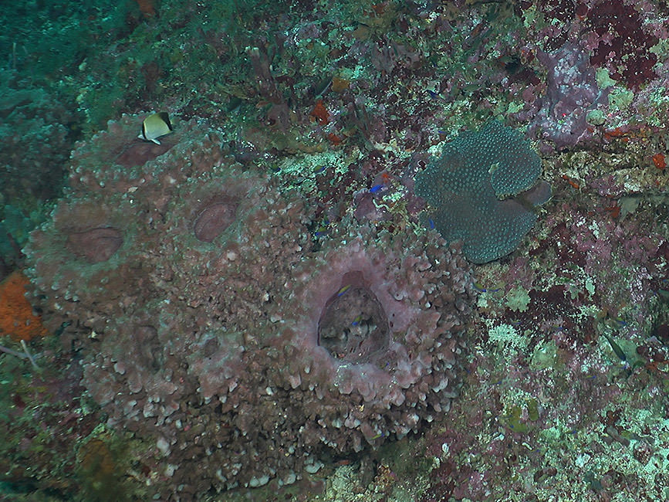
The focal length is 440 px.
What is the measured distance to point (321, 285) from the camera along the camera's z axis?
3395mm

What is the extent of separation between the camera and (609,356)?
353cm

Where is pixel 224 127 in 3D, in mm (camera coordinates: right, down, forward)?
(-1373, -1539, 5531)

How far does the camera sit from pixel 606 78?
3911 millimetres

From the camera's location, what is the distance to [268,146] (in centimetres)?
518

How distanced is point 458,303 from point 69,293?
3157 millimetres

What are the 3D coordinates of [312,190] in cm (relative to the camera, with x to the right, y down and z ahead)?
(-23, -63, 463)

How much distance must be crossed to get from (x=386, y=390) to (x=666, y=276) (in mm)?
2586

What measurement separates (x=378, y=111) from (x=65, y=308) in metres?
3.57

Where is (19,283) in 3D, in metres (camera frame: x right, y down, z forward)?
(-2.95, 0.31, 4.09)

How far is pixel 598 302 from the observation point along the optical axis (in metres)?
3.73

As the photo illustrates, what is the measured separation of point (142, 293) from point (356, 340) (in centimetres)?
181

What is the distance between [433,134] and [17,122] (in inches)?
213

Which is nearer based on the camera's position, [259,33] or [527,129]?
[527,129]

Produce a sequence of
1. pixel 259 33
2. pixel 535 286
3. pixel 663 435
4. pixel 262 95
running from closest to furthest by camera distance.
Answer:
pixel 663 435
pixel 535 286
pixel 262 95
pixel 259 33

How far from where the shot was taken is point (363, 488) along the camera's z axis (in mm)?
3461

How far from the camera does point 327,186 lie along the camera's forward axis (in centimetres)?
462

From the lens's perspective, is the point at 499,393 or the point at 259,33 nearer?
the point at 499,393

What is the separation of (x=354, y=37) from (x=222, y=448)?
5035mm

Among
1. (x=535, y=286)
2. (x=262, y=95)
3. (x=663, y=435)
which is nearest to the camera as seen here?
(x=663, y=435)

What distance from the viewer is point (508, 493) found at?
326 centimetres

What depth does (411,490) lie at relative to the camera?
3.40 metres

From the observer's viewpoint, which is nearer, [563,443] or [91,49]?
[563,443]
